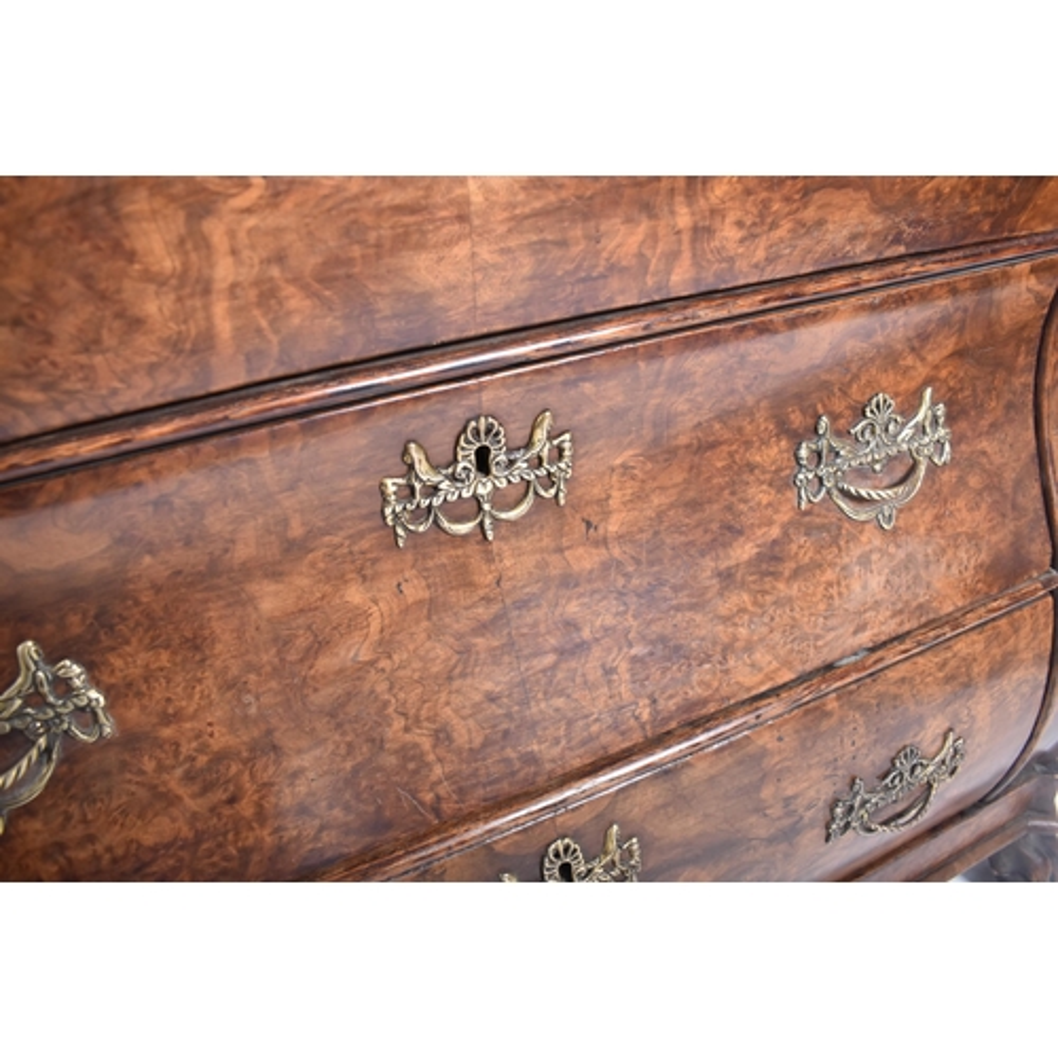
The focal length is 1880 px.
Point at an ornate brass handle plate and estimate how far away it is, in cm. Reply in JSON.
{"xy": [477, 479], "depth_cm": 100.2}
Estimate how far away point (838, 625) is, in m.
1.18
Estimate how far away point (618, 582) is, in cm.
107.1
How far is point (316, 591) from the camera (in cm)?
98.4
